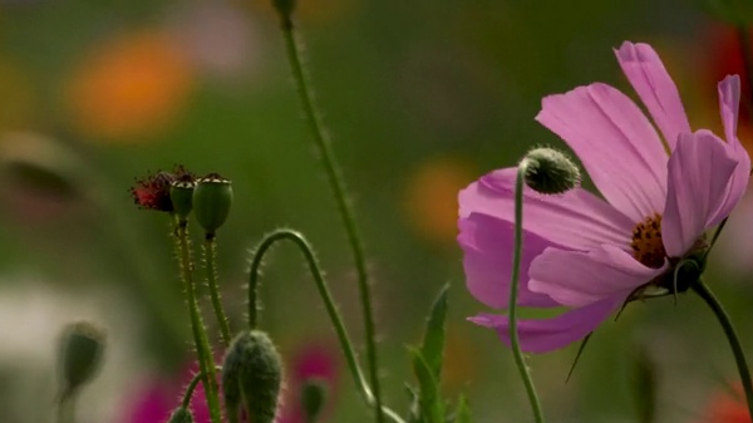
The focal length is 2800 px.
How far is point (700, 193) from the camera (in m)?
0.47
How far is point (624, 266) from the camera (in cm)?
47.7
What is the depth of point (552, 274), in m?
0.48
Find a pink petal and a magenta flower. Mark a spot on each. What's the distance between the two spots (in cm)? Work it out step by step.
Pink petal: pixel (547, 211), depth ≈ 50.3 cm
Magenta flower: pixel (613, 221), depth ≈ 50.1 cm
Gap across the image ≈ 1.1 cm
Depth gap = 50.3 - 50.1 = 0.2 cm
Total distance = √(gap across the image² + depth gap²) = √(1.1² + 0.2²) = 1.1 cm
